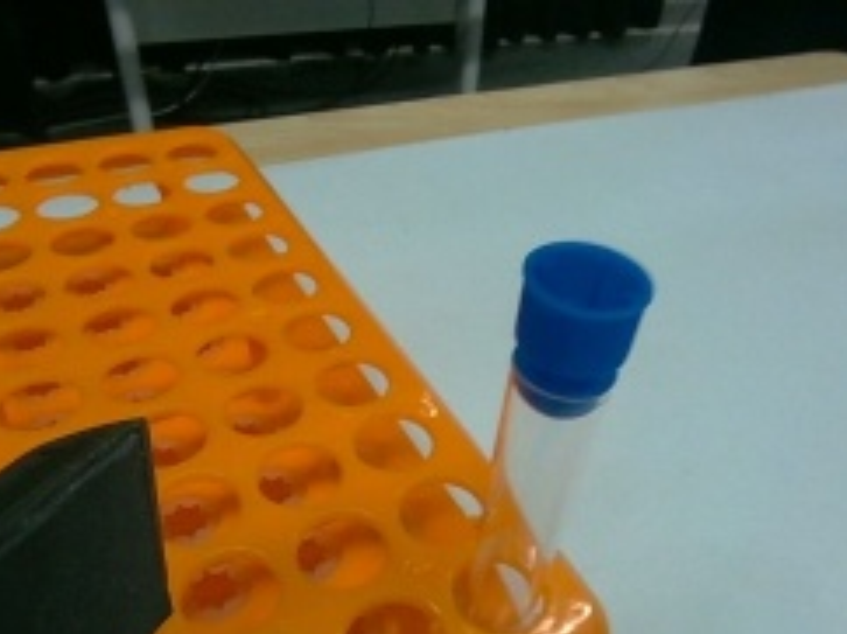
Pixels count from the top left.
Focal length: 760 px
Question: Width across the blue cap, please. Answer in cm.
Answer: 1.5

